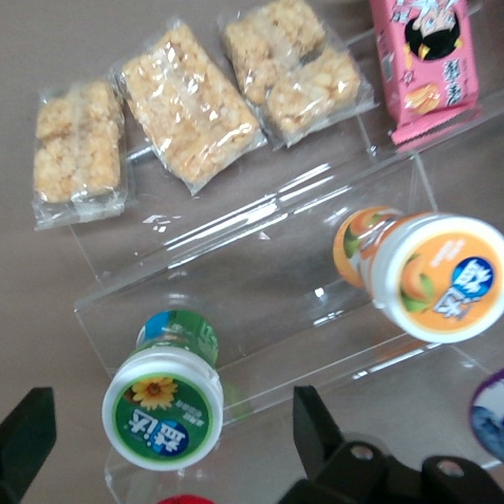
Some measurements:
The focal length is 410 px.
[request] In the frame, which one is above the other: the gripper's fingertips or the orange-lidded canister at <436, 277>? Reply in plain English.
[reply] The orange-lidded canister at <436, 277> appears above the gripper's fingertips in the frame.
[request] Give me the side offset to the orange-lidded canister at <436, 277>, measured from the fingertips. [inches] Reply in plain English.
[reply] Lining my fingers up with the orange-lidded canister at <436, 277> takes a sideways move of 4.2 in right.
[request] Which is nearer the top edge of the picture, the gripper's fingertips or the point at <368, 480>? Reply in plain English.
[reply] The gripper's fingertips are nearer the top of the picture than the point at <368, 480>.
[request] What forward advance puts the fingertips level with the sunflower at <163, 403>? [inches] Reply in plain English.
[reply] The sunflower at <163, 403> lies ahead of the gripper tips, along the gripper axis, by 1.0 in.
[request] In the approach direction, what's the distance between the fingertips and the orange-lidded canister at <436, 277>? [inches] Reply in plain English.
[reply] Measured along the approach axis, the fingertips are short of the orange-lidded canister at <436, 277> by 0.8 in.
